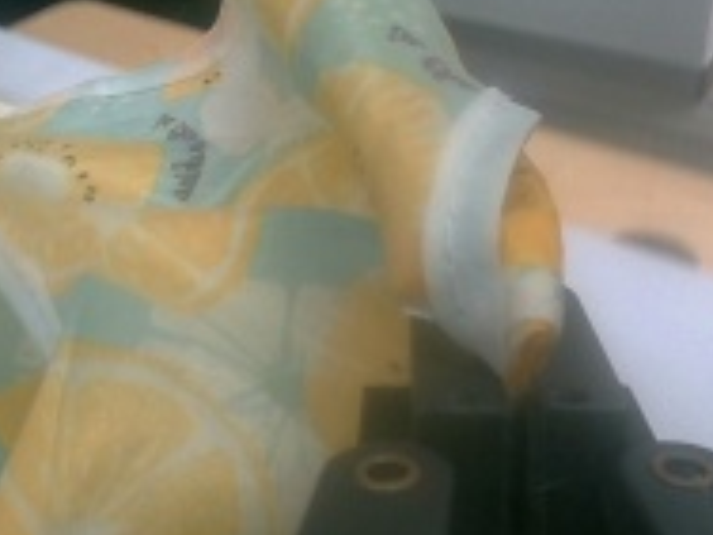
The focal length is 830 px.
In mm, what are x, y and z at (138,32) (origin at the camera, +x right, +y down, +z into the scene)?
(-168, -183, 661)

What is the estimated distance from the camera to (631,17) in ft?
5.565

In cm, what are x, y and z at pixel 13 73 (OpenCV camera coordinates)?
(-22.8, -12.9, 57.1)

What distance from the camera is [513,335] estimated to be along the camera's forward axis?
0.087m

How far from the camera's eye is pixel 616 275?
358 millimetres

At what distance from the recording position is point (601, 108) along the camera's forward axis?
5.500ft

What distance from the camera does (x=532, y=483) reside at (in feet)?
0.249

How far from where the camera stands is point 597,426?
2.96 inches

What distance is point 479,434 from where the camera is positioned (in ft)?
0.254

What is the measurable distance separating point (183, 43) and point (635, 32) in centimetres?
132.5

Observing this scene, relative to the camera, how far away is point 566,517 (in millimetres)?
75

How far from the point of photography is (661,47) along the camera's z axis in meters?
1.703

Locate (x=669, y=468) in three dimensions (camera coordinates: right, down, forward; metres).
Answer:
(0.027, 0.017, 0.069)
